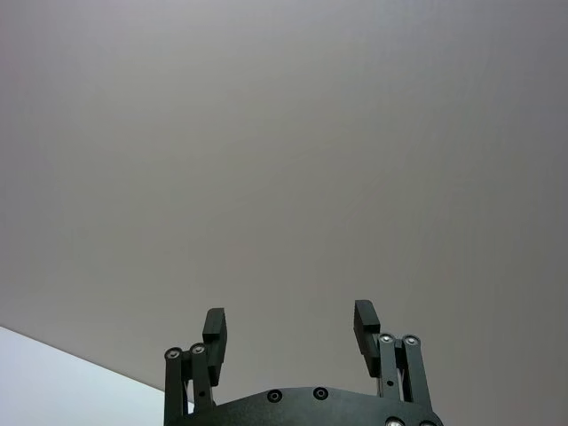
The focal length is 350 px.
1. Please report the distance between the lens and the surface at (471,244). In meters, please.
Approx. 0.338 m.
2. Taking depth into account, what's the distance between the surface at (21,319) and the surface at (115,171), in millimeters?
Approx. 329 mm.
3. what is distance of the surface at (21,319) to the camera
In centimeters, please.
Approx. 59.7 cm.
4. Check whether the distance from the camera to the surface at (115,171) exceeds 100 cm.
No.
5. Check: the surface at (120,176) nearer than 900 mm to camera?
Yes.
